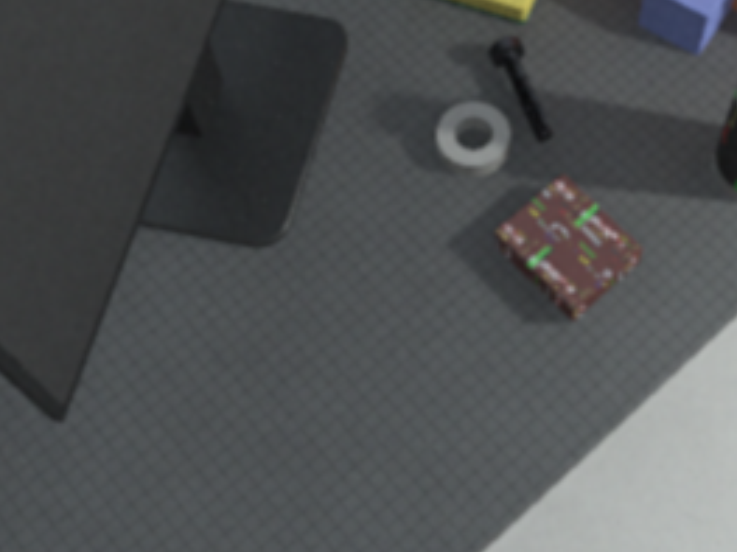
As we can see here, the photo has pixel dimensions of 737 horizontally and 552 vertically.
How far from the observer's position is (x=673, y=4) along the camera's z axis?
99.4cm

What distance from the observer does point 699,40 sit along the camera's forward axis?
1013mm

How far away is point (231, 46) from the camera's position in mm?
1063

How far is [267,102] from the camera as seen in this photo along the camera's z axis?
1039 mm

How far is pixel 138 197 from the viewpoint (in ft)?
2.937

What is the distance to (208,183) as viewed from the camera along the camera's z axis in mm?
1014

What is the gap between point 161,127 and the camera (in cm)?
90.6

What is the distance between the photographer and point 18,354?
766 millimetres

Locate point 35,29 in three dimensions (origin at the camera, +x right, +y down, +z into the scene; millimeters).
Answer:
(-180, -135, 692)

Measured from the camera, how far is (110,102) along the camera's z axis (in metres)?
0.811
